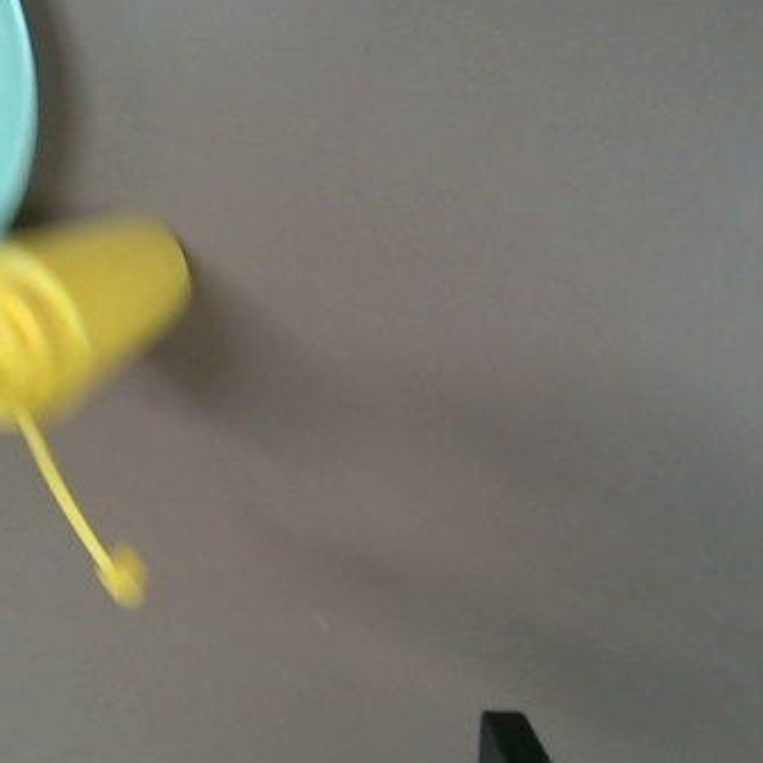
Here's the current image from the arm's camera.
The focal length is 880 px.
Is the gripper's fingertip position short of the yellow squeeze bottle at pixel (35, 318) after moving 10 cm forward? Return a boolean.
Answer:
False
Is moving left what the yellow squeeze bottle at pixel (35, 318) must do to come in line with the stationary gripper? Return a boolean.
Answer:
False
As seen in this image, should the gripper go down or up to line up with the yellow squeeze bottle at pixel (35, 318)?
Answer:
Up.
